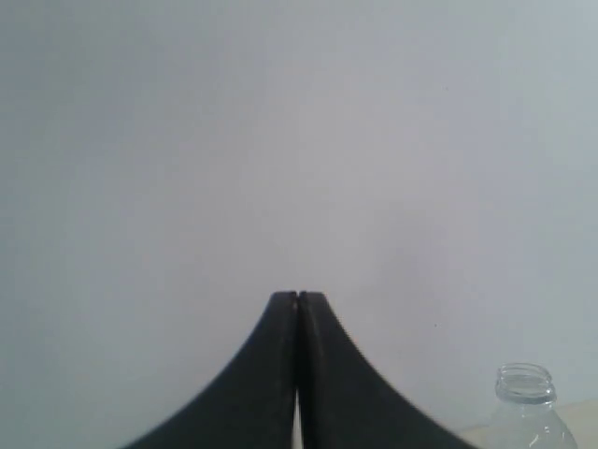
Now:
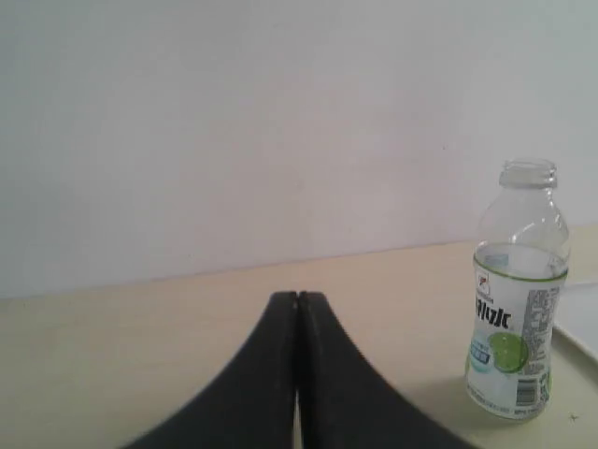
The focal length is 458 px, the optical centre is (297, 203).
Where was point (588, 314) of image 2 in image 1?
out of view
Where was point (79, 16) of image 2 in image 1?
[70, 219]
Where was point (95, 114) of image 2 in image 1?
[76, 312]
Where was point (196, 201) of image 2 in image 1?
[176, 398]
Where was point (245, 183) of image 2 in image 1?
hidden
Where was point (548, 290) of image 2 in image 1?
out of view
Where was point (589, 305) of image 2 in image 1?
out of view
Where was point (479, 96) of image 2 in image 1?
[460, 271]
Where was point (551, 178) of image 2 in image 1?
[549, 389]
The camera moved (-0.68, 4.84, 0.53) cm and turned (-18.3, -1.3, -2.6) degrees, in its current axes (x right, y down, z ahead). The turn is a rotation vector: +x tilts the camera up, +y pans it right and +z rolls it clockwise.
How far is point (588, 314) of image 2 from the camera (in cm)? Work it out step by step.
Match in image 1: out of view, so can't triangulate
Depth ≈ 54.0 cm
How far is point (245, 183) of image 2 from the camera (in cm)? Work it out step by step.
Match in image 1: hidden, so can't triangulate
Depth ≈ 67.9 cm
